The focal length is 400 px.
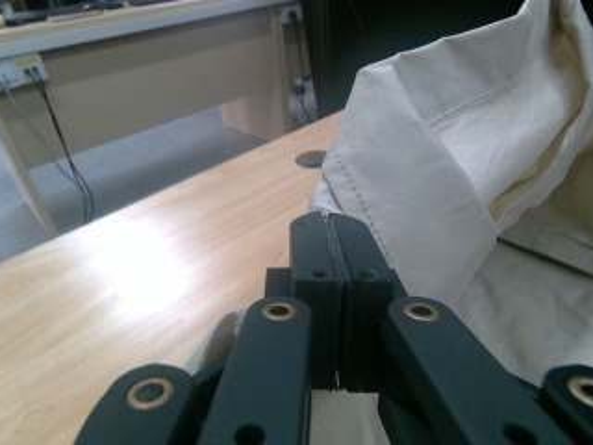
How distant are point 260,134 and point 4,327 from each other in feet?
6.655

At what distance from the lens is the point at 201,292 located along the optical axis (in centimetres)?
30.4

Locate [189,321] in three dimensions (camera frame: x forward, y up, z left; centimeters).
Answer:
(28.0, -7.0, 7.5)

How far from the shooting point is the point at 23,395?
0.784 feet

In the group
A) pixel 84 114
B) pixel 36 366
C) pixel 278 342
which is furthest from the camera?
pixel 84 114

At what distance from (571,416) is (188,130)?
254.0 centimetres

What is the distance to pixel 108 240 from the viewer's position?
37.1 cm

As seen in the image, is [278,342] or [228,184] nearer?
[278,342]

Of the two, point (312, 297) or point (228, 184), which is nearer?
point (312, 297)

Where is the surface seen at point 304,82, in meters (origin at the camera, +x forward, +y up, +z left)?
(2.254, 0.787, -0.045)

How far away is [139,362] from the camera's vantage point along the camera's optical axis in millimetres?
254

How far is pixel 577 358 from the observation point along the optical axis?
228 mm

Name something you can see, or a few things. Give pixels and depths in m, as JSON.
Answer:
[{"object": "pale desk", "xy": [119, 56], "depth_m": 1.401}]

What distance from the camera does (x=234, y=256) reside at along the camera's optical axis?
33.7 centimetres

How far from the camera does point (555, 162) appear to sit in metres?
0.191

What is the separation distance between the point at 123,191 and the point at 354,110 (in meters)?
1.877

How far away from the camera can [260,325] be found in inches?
2.63

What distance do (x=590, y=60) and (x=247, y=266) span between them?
250 mm
